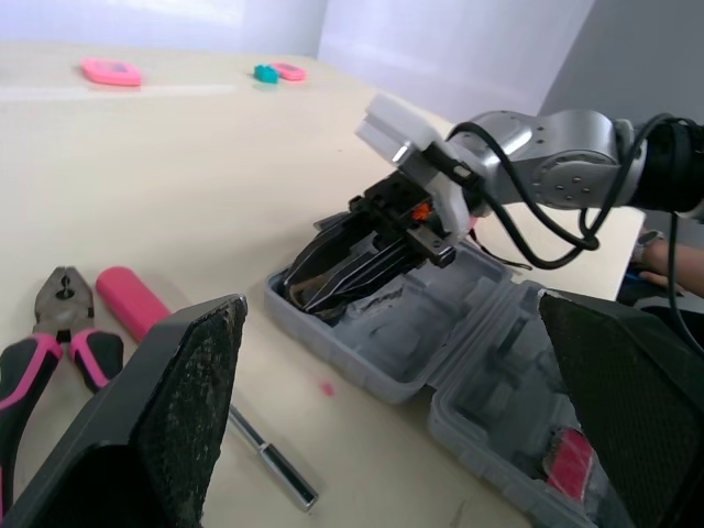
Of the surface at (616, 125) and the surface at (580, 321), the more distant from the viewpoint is the surface at (616, 125).
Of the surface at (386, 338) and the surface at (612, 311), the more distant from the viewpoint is the surface at (386, 338).
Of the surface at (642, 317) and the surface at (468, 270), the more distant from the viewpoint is the surface at (468, 270).
